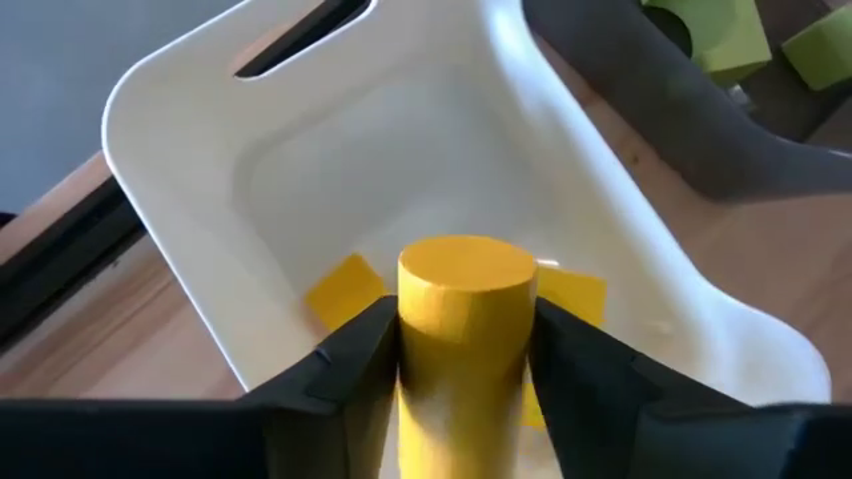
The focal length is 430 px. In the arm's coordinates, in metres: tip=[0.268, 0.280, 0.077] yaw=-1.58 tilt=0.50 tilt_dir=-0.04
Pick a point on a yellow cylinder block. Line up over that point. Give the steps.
Yellow cylinder block: at (466, 313)
Going straight down, the gripper lands at: (469, 318)
Error right in the image ≈ -0.004 m
Error up in the image ≈ 0.002 m
Image right, in the arm's axes = (cos(yaw), sin(yaw)) = (cos(-1.58), sin(-1.58)) = (-0.009, -1.000)
Image up, in the arm's axes = (-sin(yaw), cos(yaw)) = (1.000, -0.009)
Move = error right × image right + error up × image up = -0.004 × (-0.009, -1.000) + 0.002 × (1.000, -0.009) = (0.002, 0.004) m
Target = tip + move = (0.268, 0.280) + (0.002, 0.004) = (0.270, 0.284) m
Distance to move = √(0.002² + 0.004²) = 0.004 m
Lined up to begin with (within 0.02 m)? 0.004 < 0.02, so yes
